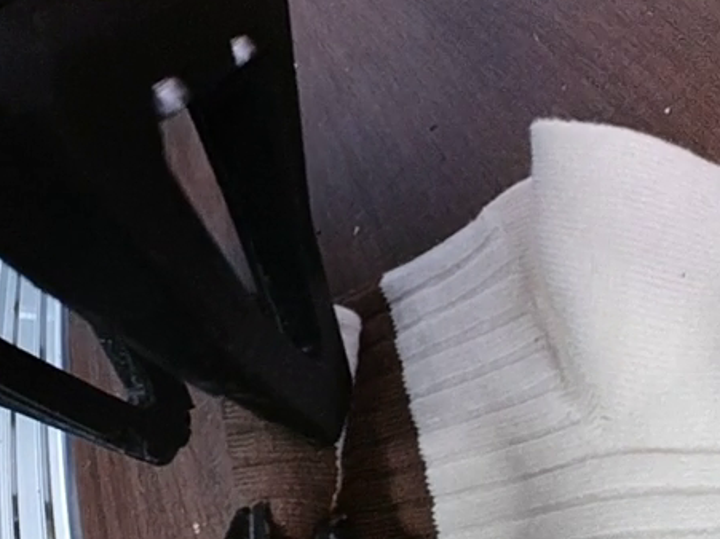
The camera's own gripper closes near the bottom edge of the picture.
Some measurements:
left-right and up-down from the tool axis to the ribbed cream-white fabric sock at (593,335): Right: 0.05 m, up: 0.04 m.
